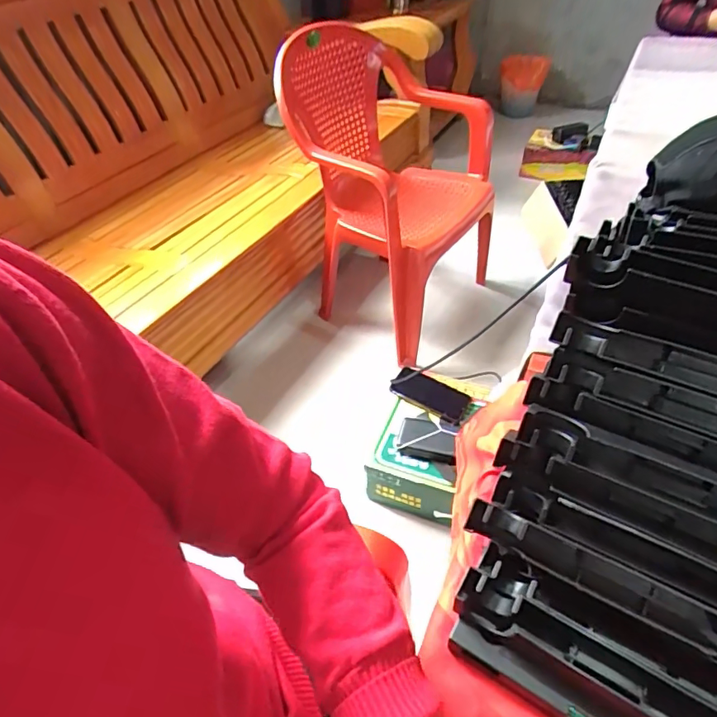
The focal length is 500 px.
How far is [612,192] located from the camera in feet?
2.61

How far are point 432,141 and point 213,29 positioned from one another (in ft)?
3.22

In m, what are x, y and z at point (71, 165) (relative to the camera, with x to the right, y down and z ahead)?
(-0.795, -0.534, 1.386)

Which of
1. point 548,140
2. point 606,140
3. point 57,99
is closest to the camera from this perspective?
point 606,140

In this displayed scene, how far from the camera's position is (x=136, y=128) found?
156.2 centimetres

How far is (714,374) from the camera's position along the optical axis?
0.34m

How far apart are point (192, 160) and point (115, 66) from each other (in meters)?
0.36

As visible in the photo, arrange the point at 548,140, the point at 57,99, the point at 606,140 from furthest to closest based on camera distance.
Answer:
1. the point at 548,140
2. the point at 57,99
3. the point at 606,140

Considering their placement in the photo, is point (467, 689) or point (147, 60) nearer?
point (467, 689)

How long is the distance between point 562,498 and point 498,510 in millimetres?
44

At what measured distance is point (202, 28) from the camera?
1812 millimetres

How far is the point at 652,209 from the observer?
648 millimetres

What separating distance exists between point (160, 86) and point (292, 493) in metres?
1.76

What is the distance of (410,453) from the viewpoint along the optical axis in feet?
3.21

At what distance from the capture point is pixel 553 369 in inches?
14.59

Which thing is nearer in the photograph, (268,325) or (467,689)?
(467,689)

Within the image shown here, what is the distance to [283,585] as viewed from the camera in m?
0.30

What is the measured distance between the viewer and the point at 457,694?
0.34 metres

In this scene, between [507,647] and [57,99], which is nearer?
[507,647]

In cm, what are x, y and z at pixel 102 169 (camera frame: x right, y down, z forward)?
(-74.9, -55.1, 146.0)

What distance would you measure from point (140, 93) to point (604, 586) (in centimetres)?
179.5

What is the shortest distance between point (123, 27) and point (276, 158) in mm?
554

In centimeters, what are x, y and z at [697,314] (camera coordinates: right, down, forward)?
(24.0, -3.1, 35.4)
